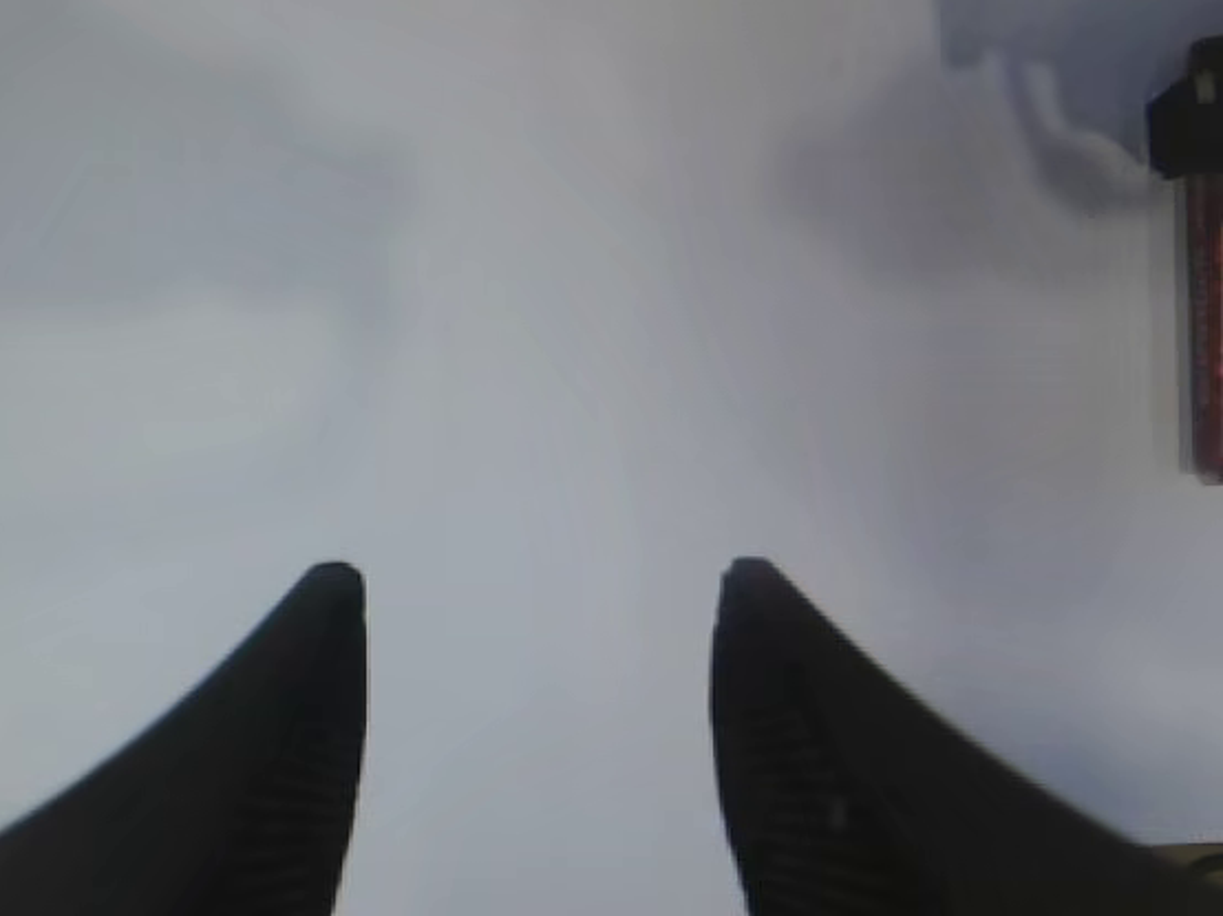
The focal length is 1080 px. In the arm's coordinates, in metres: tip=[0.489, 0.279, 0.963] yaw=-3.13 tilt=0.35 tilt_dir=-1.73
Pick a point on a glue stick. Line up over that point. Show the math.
Glue stick: at (1202, 329)
Where the gripper would land: (485, 444)
Gap right in the picture ≈ 0.210 m
Gap up in the picture ≈ 0.037 m
Picture right, in the arm's axes = (cos(yaw), sin(yaw)) = (cos(-3.13), sin(-3.13)) = (-1.000, -0.012)
Picture up, in the arm's axes = (-sin(yaw), cos(yaw)) = (0.012, -1.000)
Move = gap right × picture right + gap up × picture up = 0.210 × (-1.000, -0.012) + 0.037 × (0.012, -1.000) = (-0.210, -0.040) m
New position = tip + move = (0.489, 0.279) + (-0.210, -0.040) = (0.279, 0.239) m
Length of the move = √((-0.210)² + (-0.040)²) = 0.214 m
Lined up already (within 0.02 m)? 0.214 ≥ 0.02, so no
